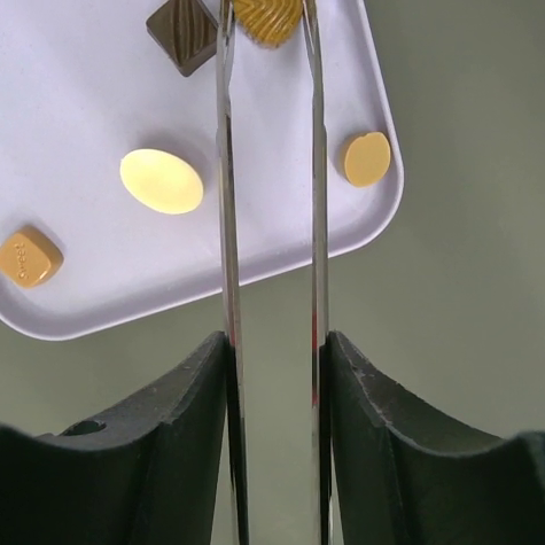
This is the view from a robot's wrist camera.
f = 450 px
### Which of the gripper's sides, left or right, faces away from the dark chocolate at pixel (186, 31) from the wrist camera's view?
Right

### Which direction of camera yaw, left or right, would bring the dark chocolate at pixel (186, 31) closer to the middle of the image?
Left

